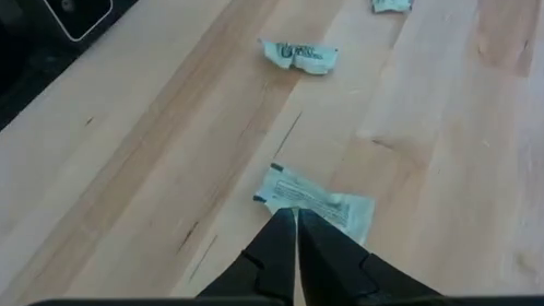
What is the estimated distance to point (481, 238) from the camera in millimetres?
174

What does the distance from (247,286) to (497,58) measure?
9.98 inches

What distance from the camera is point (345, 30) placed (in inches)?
10.01

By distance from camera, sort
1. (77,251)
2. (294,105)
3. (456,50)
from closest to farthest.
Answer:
1. (77,251)
2. (294,105)
3. (456,50)

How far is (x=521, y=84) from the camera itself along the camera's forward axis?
22.9 cm

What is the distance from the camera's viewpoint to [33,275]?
0.161 m

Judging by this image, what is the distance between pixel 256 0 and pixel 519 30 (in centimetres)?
19.1

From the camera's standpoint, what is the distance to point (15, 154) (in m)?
0.196

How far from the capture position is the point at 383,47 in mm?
246

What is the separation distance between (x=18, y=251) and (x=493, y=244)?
23.1cm

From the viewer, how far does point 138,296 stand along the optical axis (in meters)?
0.160

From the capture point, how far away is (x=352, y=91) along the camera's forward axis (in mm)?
224

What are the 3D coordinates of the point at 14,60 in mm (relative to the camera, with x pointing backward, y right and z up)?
(-230, -167, 60)

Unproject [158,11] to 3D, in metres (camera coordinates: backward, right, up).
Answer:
(-0.263, -0.083, 0.103)

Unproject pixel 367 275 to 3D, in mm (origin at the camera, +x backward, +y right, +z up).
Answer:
(-67, 18, -23)

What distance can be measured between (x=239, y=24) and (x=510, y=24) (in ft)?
0.641

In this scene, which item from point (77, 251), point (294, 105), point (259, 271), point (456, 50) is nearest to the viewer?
point (259, 271)

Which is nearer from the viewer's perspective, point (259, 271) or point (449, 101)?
point (259, 271)

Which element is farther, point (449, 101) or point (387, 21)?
point (387, 21)

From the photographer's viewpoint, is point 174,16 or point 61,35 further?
point 174,16

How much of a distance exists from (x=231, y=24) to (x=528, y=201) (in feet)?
0.699

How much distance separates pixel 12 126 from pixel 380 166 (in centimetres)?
21.3

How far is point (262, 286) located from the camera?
0.062 metres
